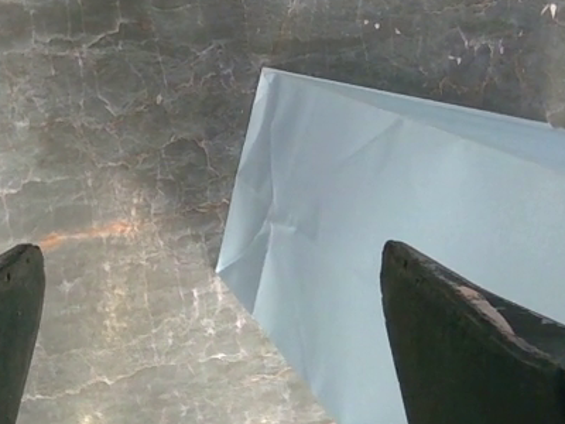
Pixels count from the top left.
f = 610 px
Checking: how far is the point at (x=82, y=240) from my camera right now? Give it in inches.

About 11.1 in.

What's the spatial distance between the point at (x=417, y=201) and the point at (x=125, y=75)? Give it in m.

That's roughly 0.143 m.

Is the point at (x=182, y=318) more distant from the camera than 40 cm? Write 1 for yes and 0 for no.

0

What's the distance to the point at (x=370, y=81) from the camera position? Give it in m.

The camera is 0.329 m from the point at (x=370, y=81).

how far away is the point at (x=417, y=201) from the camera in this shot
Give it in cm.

The depth is 19.8 cm.

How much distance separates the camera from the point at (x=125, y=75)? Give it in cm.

Its depth is about 26.5 cm.

